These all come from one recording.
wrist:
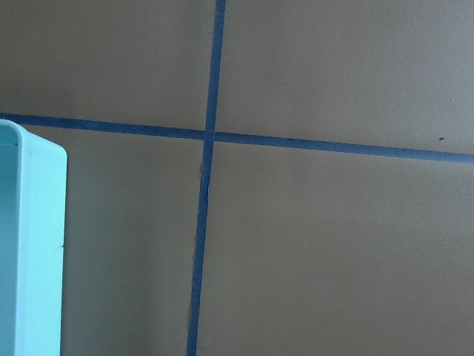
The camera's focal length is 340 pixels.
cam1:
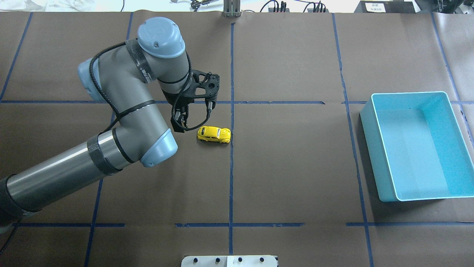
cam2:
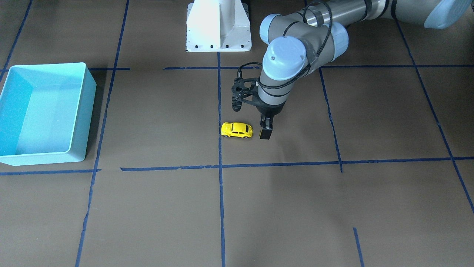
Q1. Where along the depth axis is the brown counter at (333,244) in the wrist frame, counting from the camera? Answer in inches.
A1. I'd say 15 inches.

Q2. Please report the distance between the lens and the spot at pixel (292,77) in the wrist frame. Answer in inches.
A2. The spot at pixel (292,77) in the wrist frame sits about 15 inches away.

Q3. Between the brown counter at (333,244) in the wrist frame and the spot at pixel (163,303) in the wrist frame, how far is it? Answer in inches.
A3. ~8 inches

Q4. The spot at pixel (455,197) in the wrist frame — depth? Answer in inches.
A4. Roughly 15 inches.

